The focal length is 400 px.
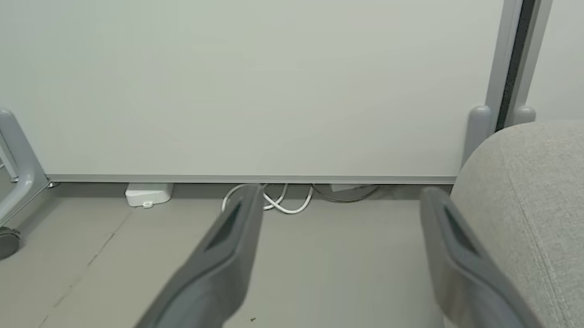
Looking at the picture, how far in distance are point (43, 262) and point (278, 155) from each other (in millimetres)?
503

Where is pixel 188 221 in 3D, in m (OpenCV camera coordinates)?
(-0.221, 0.125, 0.883)

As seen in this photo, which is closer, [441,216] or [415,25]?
[441,216]

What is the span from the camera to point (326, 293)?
67.8 centimetres

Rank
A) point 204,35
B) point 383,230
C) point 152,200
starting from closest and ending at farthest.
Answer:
point 204,35 → point 383,230 → point 152,200

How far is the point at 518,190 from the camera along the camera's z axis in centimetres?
34.4

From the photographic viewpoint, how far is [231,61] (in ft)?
2.398

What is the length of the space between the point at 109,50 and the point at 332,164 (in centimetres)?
46.1

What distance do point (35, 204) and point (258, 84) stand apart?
635mm

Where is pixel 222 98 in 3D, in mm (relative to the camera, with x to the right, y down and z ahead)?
(-129, -122, 777)

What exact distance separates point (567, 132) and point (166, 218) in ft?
2.536

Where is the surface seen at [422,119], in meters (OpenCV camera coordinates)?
(0.245, -0.085, 0.731)

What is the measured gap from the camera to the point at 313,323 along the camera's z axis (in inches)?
24.86

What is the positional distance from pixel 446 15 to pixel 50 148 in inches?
33.12

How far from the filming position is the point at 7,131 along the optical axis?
88.3cm

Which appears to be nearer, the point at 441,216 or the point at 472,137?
the point at 441,216

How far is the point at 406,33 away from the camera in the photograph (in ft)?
2.136

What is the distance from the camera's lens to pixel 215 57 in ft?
2.404

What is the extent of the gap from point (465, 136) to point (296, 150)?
33.4 cm

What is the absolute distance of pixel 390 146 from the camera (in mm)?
774

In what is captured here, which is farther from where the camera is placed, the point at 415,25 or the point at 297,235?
the point at 297,235

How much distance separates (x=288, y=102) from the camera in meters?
0.758

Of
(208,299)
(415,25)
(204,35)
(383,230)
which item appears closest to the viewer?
(208,299)
